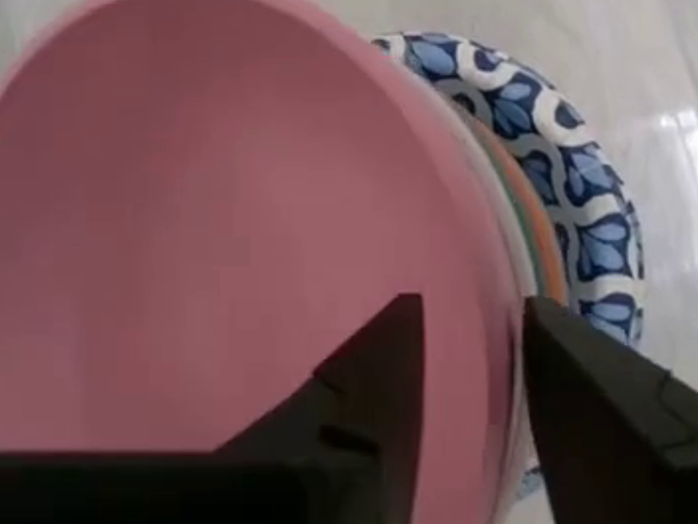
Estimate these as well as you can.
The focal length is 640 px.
Shift the hand to face the pink bowl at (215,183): how much over and up or down?
Answer: left by 6.4 centimeters, then up by 0.3 centimeters
Is the gripper going to be short of the pink bowl even after moving 5 centimeters in the direction it points? True or false?
Answer: true
